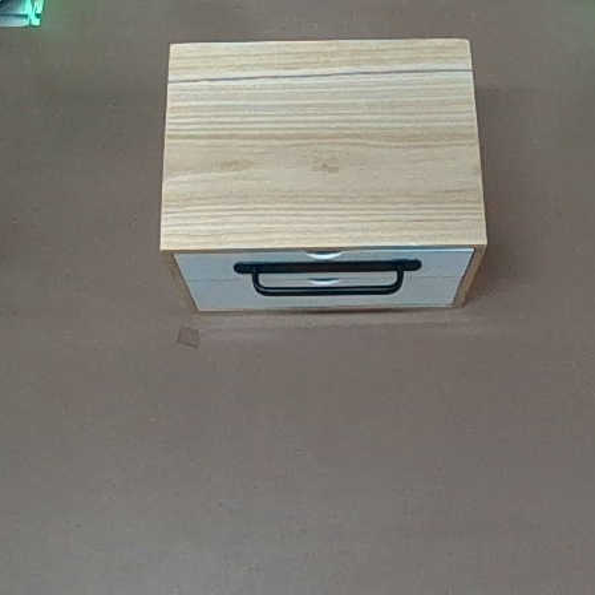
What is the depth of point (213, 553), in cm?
102.4
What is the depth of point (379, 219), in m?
0.93
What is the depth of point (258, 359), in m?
1.10
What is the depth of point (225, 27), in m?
1.26
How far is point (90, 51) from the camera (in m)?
1.25
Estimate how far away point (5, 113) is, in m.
1.22
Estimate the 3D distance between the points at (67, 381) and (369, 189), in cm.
46.0
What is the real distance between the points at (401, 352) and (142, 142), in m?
0.46
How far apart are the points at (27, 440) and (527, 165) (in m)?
0.75
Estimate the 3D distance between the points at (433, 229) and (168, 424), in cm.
41.2
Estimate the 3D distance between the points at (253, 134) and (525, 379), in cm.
45.6
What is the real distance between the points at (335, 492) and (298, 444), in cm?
7.4
